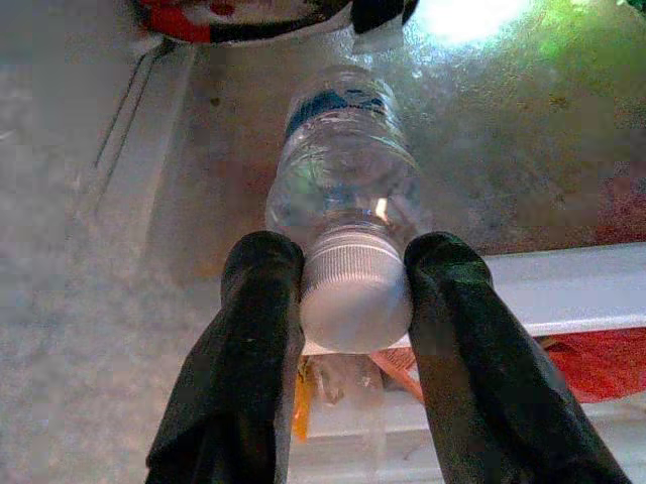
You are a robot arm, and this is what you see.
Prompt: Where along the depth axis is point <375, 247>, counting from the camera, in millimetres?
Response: 95

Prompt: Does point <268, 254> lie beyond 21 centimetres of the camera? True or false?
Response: False

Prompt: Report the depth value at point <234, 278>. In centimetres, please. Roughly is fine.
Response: 8

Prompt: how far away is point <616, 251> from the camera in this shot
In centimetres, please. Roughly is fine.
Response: 17

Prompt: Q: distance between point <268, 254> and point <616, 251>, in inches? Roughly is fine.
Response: 6

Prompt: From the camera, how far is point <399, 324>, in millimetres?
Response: 92

